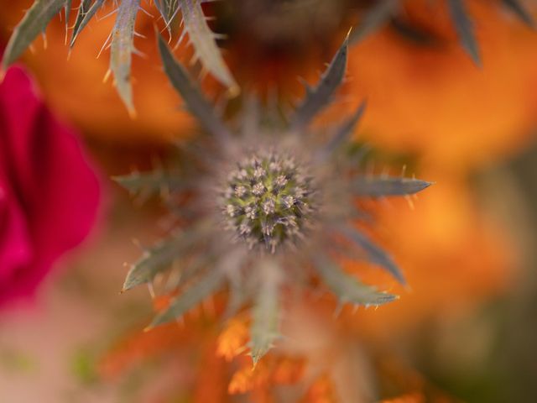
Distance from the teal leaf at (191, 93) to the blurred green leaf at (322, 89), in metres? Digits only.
0.02
